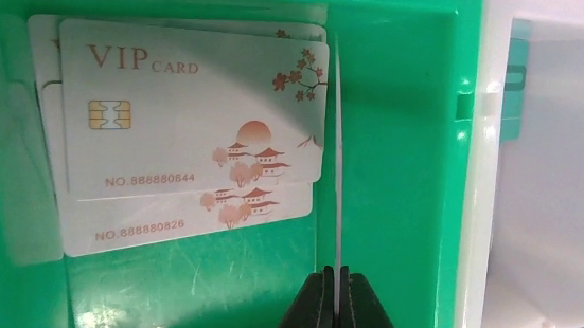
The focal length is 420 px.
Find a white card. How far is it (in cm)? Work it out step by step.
Pixel: (234, 102)
Edge pixels: (64, 110), (323, 110)
Size in the image = 323 - 64 = 259 px
True size ≈ 8.4 cm
Depth = focal length × true size / size in the image = 420 × 8.4 / 259 = 13.6 cm
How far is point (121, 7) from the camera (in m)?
0.110
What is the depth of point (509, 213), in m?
0.243
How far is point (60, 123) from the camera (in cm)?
12.1
